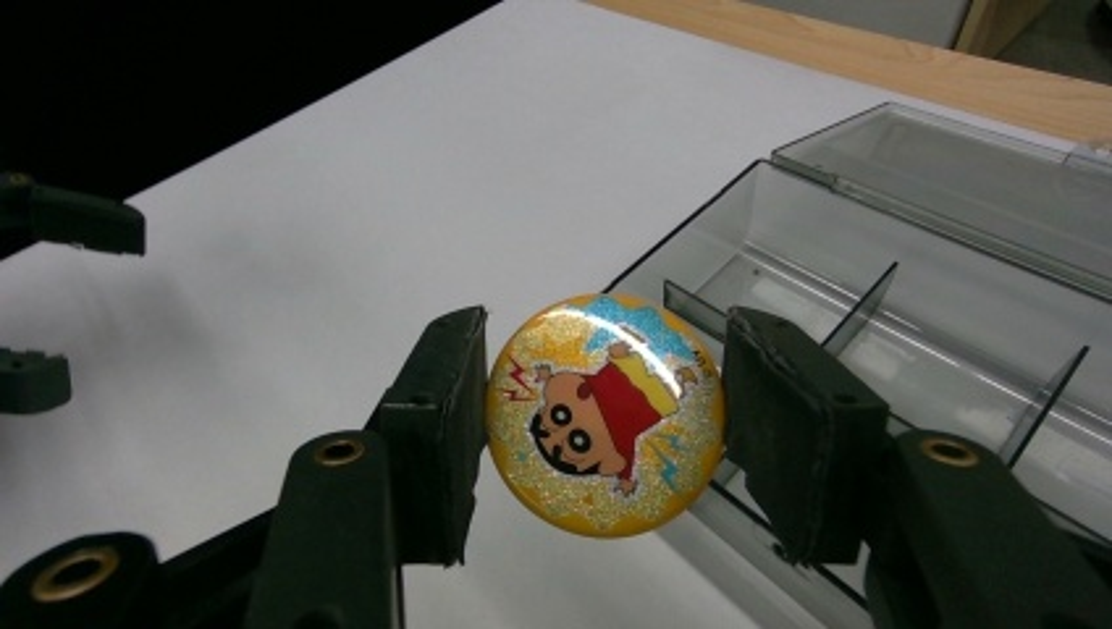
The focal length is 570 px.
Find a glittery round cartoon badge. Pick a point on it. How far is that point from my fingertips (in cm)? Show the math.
Where the fingertips would meet: pixel (600, 347), depth ≈ 11.2 cm
Glittery round cartoon badge: pixel (604, 389), depth ≈ 8.9 cm
Ahead = object depth − fingertip depth = 8.9 − 11.2 = -2.3 cm
Right of the fingertips ≈ -0.1 cm
Down from the fingertips ≈ 0.5 cm
Total distance = √(ahead² + right² + down²) = √((-2.3)² + (-0.1)² + 0.5²) = 2.4 cm
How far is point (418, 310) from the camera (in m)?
0.265
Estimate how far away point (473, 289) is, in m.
0.268
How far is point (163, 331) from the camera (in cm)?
28.3
